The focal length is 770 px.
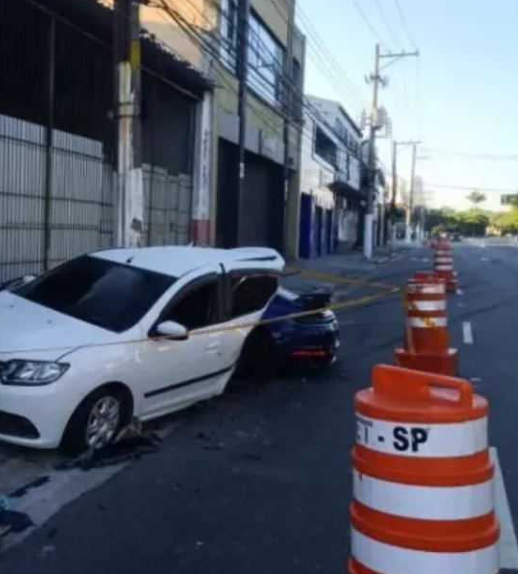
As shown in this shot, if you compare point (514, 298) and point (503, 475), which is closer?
point (503, 475)

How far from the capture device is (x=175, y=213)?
18.8m

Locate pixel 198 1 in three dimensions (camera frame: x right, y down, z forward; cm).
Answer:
(-151, -711, 1921)

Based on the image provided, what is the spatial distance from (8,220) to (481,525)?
409 inches

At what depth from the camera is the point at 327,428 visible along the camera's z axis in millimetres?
6965

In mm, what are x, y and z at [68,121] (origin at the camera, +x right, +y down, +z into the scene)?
(-3365, -2910, 13614)

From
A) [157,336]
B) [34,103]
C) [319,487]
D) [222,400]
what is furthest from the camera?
[34,103]

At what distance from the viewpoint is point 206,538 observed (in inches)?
173

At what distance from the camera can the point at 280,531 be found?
4.53m

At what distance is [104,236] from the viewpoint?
1502 cm

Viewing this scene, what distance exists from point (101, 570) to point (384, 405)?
202cm

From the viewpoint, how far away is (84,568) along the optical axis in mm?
3952

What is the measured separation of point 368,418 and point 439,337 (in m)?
6.53

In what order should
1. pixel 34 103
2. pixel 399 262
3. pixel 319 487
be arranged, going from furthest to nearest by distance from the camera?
1. pixel 399 262
2. pixel 34 103
3. pixel 319 487

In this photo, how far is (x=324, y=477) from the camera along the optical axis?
554 cm

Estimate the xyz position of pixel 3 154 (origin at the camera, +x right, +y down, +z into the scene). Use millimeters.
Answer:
(-3835, -1986, 11574)

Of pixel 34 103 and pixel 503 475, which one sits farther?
pixel 34 103

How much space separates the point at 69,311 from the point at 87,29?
29.2 feet

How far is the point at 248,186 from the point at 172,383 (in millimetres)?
21841

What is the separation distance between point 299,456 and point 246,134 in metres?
18.9

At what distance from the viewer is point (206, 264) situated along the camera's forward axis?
7320 millimetres

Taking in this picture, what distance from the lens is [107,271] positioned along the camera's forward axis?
23.6 feet

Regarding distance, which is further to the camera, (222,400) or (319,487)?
(222,400)
